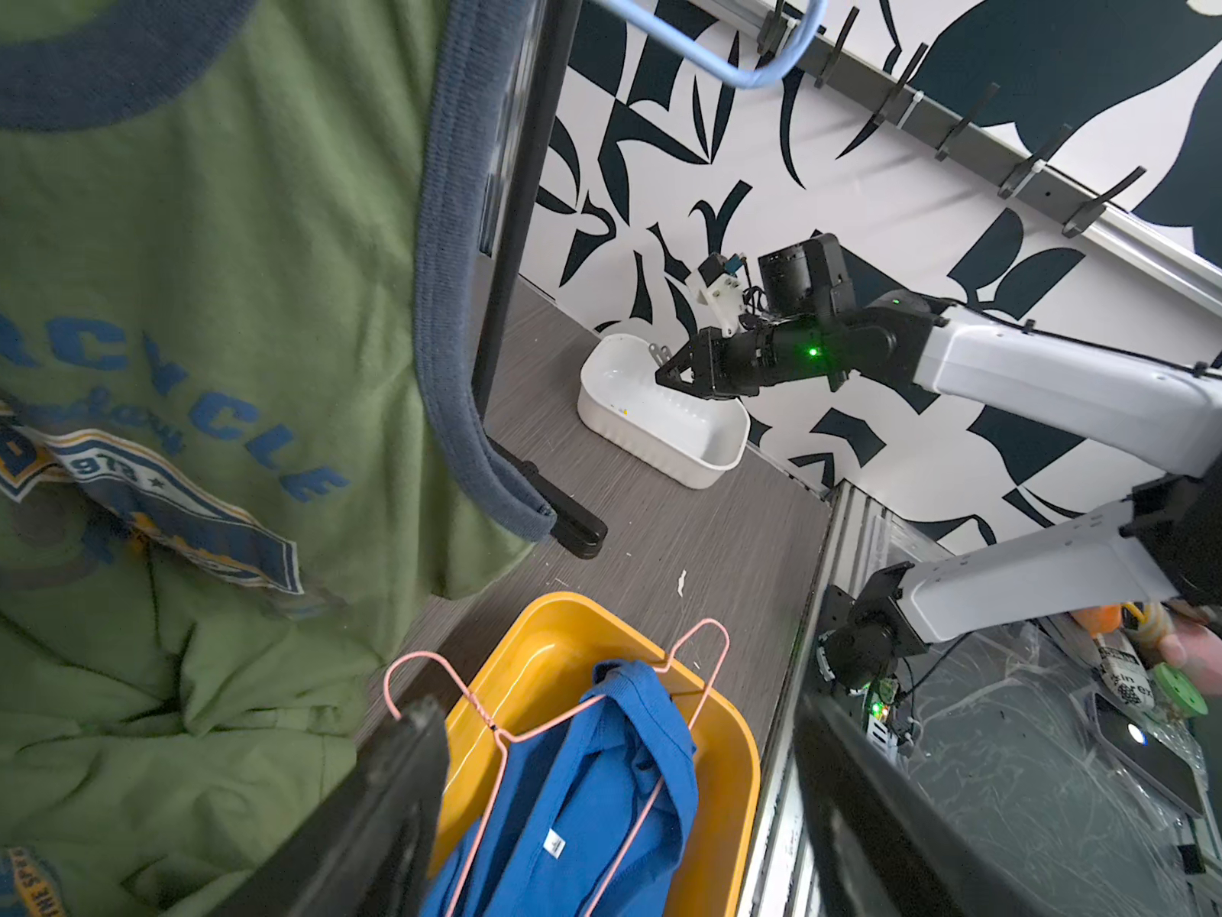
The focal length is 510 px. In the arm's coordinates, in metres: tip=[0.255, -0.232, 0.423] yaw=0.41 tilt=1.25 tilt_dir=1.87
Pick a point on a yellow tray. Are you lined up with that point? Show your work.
Yellow tray: at (564, 635)
Where the gripper would land if lowered straight down: (440, 906)
Offset right in the image ≈ 0.076 m
Offset up in the image ≈ 0.192 m
Image right, in the arm's axes = (cos(yaw), sin(yaw)) = (cos(0.41), sin(0.41)) = (0.917, 0.399)
Image up, in the arm's axes = (-sin(yaw), cos(yaw)) = (-0.399, 0.917)
Move = offset right × image right + offset up × image up = 0.076 × (0.917, 0.399) + 0.192 × (-0.399, 0.917) = (-0.007, 0.206) m
Target = tip + move = (0.255, -0.232) + (-0.007, 0.206) = (0.248, -0.026) m
Length of the move = √((-0.007)² + 0.206²) = 0.206 m
Lined up (within 0.02 m)? 0.206 ≥ 0.02, so no
